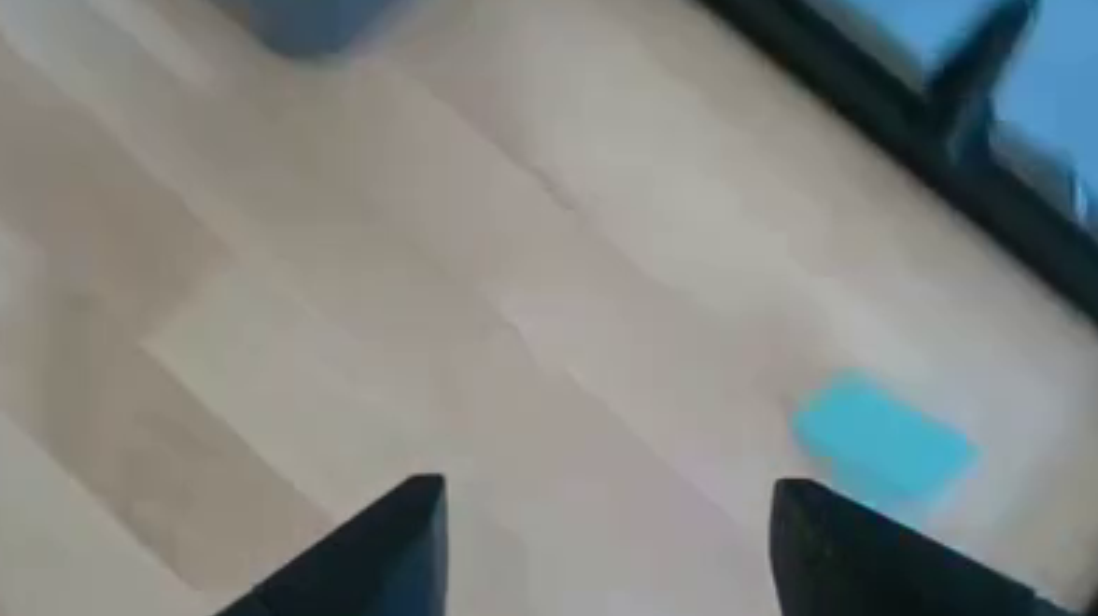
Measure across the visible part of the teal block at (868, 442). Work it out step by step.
Real span ~ 6.3 cm
Endpoints: (803, 403), (951, 493)
Span in pixels = sqrt((951 - 803)**2 + (493 - 403)**2) = 173 px
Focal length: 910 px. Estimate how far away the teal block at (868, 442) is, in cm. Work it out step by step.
Distance = focal length * real span / span in pixels = 910 * 6.3 / 173 = 33.1 cm
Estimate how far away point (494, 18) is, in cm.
35.2
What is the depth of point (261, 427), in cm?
31.7
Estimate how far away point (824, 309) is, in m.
0.34
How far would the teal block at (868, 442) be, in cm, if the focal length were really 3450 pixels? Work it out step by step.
Distance = focal length * real span / span in pixels = 3450 * 6.3 / 173 = 125.6 cm
